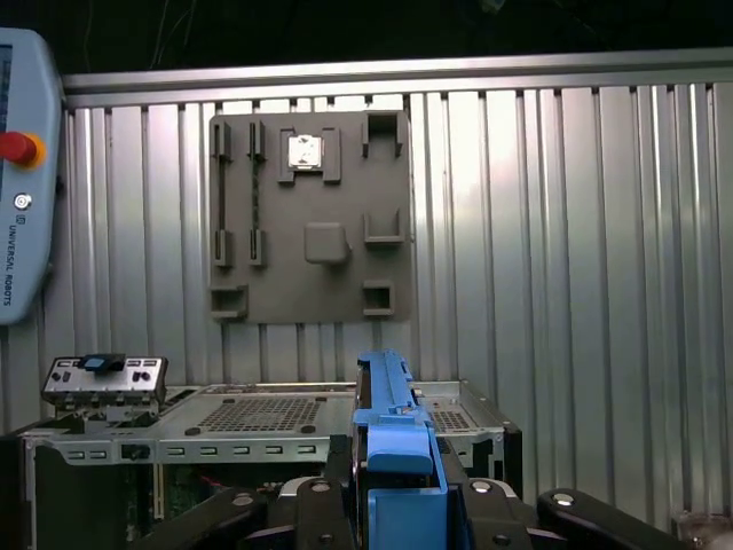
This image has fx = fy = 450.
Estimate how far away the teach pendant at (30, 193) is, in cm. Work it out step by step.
Physical span ≈ 27.4 cm
Opposite edges: (30, 31), (30, 306)
Span in the image = 306 − 31 = 275 px
Depth = focal length × physical span ÷ span in the image = 450 × 27.4 ÷ 275 = 44.8 cm
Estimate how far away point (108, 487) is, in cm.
42.4
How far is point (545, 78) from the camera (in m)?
0.47
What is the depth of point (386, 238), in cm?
42.9
